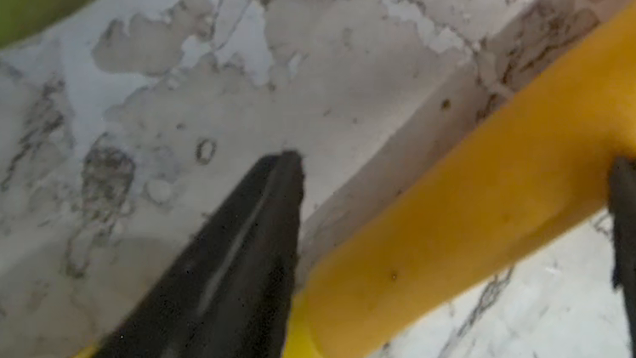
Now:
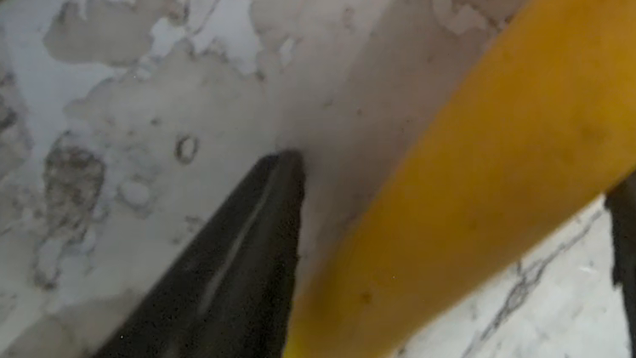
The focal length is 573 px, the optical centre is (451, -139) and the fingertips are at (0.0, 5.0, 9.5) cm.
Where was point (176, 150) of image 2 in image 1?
[196, 152]
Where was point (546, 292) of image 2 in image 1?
[515, 292]
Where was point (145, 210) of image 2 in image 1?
[167, 206]
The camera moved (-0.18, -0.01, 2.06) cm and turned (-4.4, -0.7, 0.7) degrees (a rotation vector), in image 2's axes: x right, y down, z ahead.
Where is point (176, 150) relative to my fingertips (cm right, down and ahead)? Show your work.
In image 1: (196, 152)
Lens distortion: small
Without the rotation = (196, 152) rotated by (4.4, 0.7, -0.7) degrees = (216, 100)
Parallax in y = 100 - 150 = -50 px
Pixels from centre = 100 - (-139) = 239 px
Depth = (focal length * move down - pixels from centre * move ahead) / parallax = (573 * (-0.01) - 239 * 2.06) / (-50) = (-5.73 - 492.34) / (-50) = -498.07 / (-50) = 10.0 cm
Right of the camera: about -4.8 cm
Down from the camera: about 4.7 cm
From the fingertips = (right, down, depth) - fingertips = (-4.8, 4.7, 10.0) - (0.0, 5.0, 9.5) = (-4.8, -0.3, 0.5) cm
Would closing now pinch that exact spot? maybe
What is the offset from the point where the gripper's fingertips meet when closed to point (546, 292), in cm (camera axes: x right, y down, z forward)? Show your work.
In image 1: (515, 292)
Lens distortion: small
Without the rotation = (515, 292) rotated by (4.4, 0.7, -0.7) degrees = (523, 226)
Parallax in y = 226 - 292 = -66 px
Pixels from centre = 226 - (-139) = 365 px
Depth = (focal length * move down - pixels from centre * move ahead) / parallax = (573 * (-0.01) - 365 * 2.06) / (-66) = (-5.73 - 751.9) / (-66) = -757.63 / (-66) = 11.5 cm
Right of the camera: about 1.9 cm
Down from the camera: about 8.1 cm
From the fingertips = (right, down, depth) - fingertips = (1.9, 8.1, 11.5) - (0.0, 5.0, 9.5) = (1.9, 3.1, 2.0) cm
Would closing now pinch that exact spot? no
